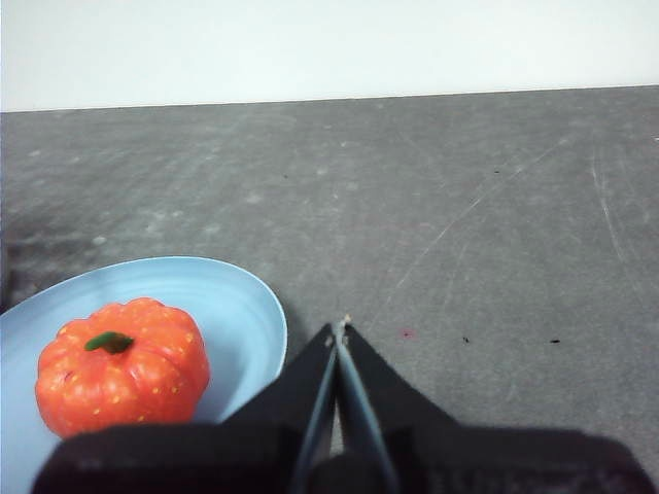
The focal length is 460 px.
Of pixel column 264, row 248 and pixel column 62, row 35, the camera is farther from pixel column 62, row 35.
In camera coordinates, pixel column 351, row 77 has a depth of 72.7 centimetres.
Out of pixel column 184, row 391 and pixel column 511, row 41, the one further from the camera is pixel column 511, row 41.
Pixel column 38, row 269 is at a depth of 39.2 centimetres.
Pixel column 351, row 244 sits 38.9 centimetres from the camera.
